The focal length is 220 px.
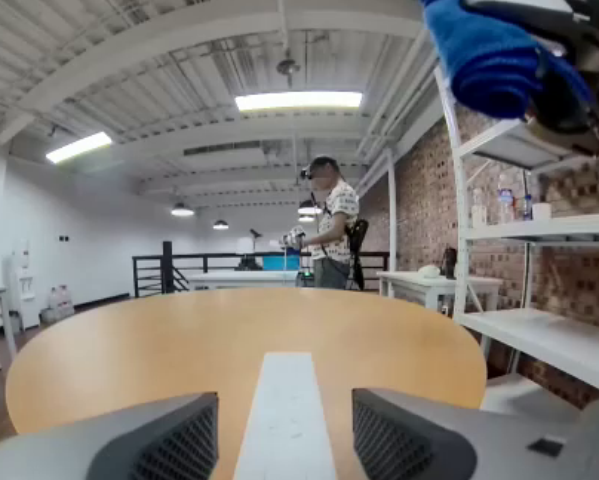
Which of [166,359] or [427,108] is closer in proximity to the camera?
[166,359]

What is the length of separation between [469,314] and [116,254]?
4.84 metres

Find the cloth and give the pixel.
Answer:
[484, 40]

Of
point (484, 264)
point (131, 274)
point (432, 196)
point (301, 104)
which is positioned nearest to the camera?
point (484, 264)

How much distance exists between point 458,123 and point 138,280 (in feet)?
14.53

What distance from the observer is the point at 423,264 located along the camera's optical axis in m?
2.60

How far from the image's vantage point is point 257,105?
2.02 metres

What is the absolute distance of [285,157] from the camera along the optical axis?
3.87 meters

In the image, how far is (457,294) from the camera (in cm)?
102.3

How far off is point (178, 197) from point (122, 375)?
17.069ft

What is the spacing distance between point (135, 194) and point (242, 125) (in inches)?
108.68

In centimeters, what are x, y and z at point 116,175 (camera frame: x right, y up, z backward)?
(-336.8, 137.9, -347.6)

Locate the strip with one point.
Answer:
[289, 422]

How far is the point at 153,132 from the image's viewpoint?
9.382ft

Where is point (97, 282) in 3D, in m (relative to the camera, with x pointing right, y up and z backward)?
(-3.413, -0.564, -2.884)

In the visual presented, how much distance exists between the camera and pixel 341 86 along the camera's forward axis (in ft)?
7.93

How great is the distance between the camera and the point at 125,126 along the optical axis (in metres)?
2.57

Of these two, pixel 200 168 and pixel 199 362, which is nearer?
pixel 199 362

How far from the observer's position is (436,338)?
37.8 centimetres
